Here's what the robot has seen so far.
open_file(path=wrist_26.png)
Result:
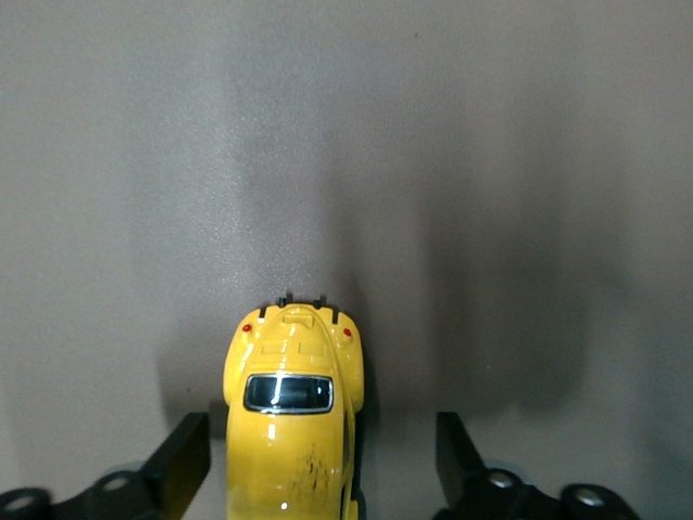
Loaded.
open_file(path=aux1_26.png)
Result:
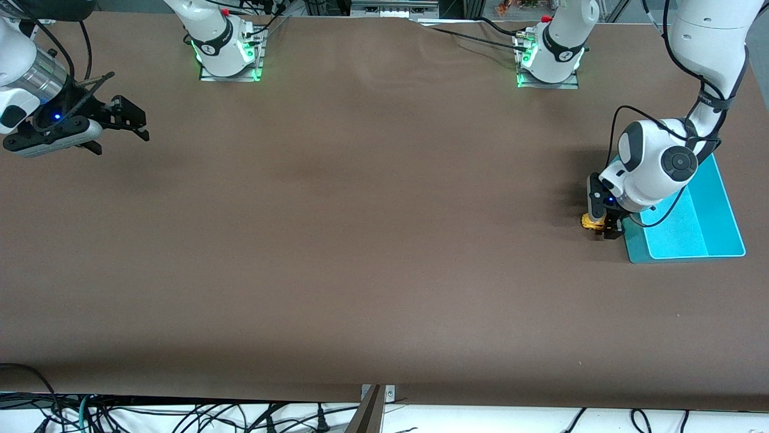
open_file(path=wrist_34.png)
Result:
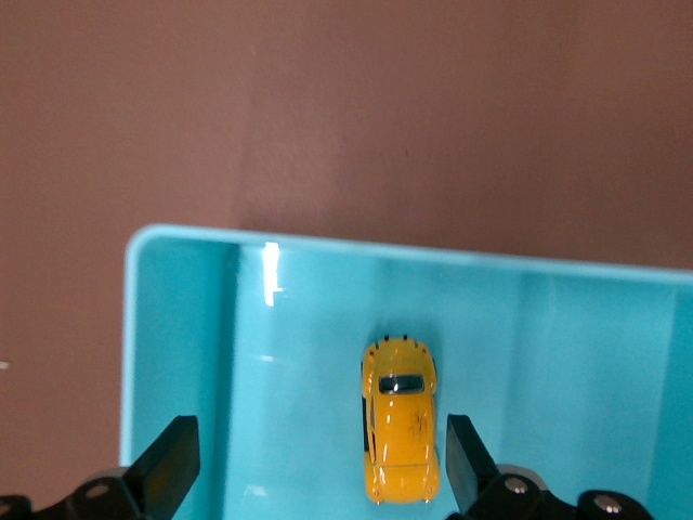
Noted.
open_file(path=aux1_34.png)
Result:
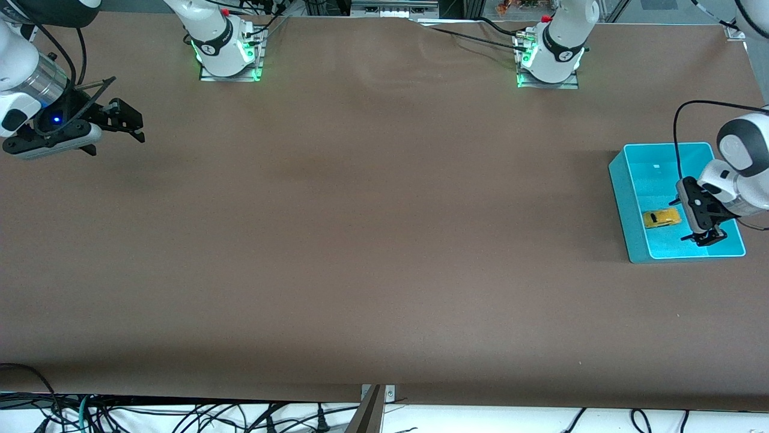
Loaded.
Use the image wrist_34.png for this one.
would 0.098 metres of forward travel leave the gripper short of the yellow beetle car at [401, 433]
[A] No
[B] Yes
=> [A]
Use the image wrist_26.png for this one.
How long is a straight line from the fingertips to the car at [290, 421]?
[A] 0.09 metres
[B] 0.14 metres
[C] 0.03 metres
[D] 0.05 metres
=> [D]
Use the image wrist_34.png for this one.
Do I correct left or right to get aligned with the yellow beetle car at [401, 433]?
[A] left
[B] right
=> [B]
